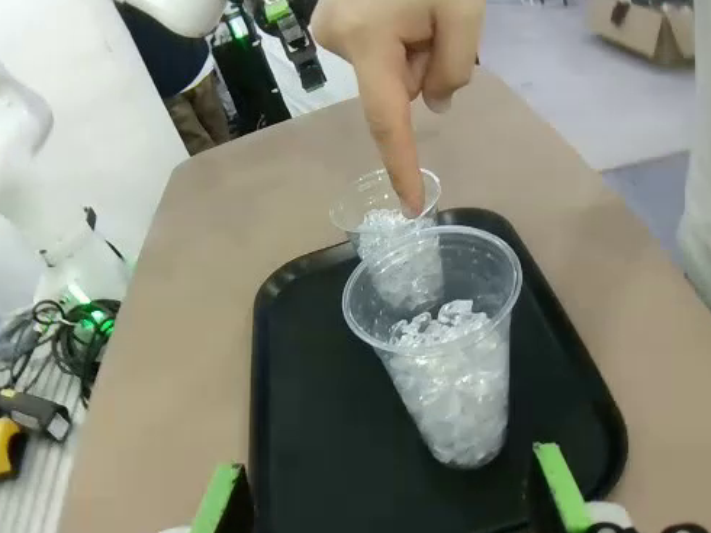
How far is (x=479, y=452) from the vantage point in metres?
0.30

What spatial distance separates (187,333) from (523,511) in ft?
1.29

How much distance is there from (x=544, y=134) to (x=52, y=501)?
2.566ft

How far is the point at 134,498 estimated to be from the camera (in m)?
0.39

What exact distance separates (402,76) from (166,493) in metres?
0.35

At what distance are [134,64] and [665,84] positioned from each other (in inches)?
101.35

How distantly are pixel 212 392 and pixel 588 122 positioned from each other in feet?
7.94

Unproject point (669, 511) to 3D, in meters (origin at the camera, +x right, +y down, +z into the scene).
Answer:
(0.185, 0.138, 0.246)

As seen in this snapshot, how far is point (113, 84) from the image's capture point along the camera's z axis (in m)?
1.64

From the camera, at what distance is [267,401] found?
1.390 ft

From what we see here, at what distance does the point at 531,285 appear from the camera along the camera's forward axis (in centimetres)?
42.2

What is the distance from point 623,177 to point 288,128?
1600 millimetres

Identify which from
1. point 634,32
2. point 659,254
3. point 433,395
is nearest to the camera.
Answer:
point 433,395

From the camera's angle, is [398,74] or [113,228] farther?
[113,228]

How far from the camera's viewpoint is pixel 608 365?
1.113 ft

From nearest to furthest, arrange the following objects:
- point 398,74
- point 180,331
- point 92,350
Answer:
point 398,74 → point 180,331 → point 92,350

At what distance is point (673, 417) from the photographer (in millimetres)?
289

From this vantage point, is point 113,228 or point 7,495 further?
point 113,228

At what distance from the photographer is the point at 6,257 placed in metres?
1.95

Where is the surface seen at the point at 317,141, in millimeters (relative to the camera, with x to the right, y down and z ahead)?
(-60, -199, 823)

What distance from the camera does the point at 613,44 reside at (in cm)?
298.9

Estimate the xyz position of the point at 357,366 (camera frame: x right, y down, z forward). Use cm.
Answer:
(0.2, 8.1, 42.3)

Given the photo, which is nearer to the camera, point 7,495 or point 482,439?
point 482,439
